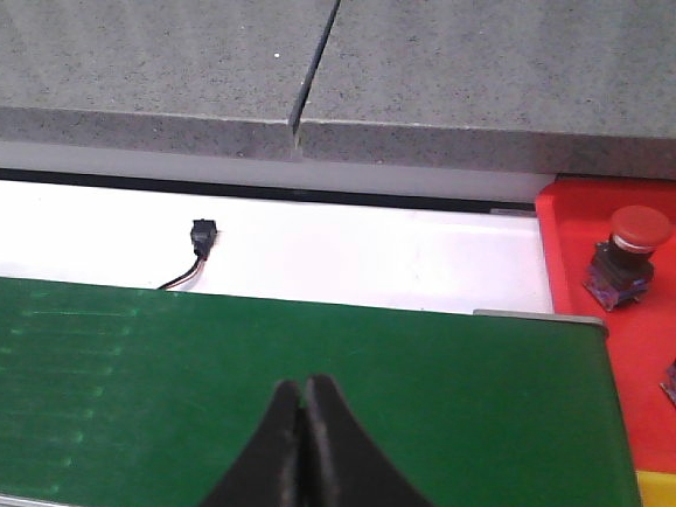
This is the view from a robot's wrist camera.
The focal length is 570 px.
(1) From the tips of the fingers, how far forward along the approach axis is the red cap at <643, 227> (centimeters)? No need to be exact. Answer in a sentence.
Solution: Depth-wise, along the approach, the red cap at <643, 227> lies in front of the fingers by 28 cm.
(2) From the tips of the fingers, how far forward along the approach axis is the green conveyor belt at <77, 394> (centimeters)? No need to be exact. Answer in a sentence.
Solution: Depth-wise, along the approach, the green conveyor belt at <77, 394> lies in front of the fingers by 20 cm.
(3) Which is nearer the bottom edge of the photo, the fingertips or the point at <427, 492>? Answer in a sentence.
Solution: The point at <427, 492> is closer to the bottom edge than the fingertips.
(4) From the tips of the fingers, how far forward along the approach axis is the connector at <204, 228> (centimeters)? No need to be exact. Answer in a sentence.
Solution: Depth-wise, along the approach, the connector at <204, 228> lies in front of the fingers by 39 cm.
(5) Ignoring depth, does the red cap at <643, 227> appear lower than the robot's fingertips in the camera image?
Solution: No.
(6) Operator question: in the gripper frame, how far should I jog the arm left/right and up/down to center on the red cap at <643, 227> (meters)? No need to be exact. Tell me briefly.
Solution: You'd move 0.23 m to the right and 0.04 m down.
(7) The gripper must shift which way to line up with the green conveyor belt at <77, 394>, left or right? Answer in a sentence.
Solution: Relative to the gripper, the green conveyor belt at <77, 394> is on the left.
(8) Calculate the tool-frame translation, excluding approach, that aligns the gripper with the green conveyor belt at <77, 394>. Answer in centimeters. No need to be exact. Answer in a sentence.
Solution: The gripper should go 14 cm to the left and 12 cm down.
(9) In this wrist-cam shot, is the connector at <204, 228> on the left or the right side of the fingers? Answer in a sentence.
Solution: Relative to the gripper, the connector at <204, 228> is on the left.
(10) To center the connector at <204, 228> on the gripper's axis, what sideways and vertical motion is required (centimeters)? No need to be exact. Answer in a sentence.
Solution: The gripper should go 9 cm to the left and 8 cm down.
